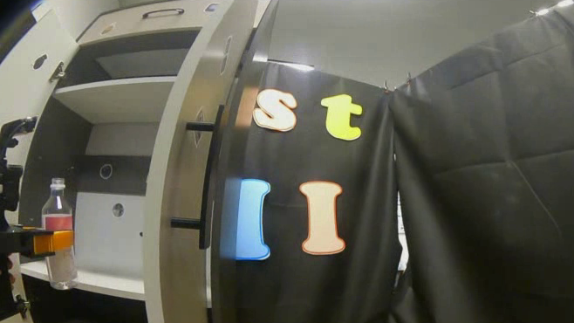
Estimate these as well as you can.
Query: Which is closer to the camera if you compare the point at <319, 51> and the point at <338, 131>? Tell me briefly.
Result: I'd say the point at <338, 131>.
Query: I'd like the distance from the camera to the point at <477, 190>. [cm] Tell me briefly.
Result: 64 centimetres or so.
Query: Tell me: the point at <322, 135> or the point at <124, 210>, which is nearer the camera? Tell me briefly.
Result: The point at <124, 210> is closest.
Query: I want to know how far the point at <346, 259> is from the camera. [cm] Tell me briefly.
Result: Depth: 96 centimetres.
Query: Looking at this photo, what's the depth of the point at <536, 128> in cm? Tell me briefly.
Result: About 50 centimetres.
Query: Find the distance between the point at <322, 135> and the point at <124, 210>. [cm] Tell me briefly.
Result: That's roughly 77 centimetres.
